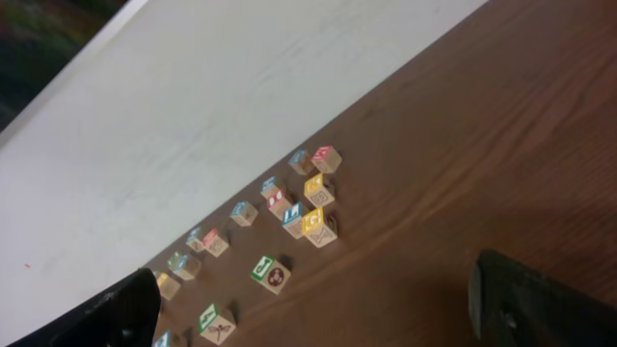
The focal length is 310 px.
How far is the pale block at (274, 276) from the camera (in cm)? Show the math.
Actual span: about 4.0 cm
Endpoints: (257, 264), (285, 284)
Span in the image = sqrt((285 - 257)^2 + (284 - 264)^2) = 34 px
Depth = focal length * actual span / span in the image = 310 * 4.0 / 34 = 36.5 cm
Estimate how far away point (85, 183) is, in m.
0.613
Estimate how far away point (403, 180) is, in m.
0.361
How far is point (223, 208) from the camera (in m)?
0.650
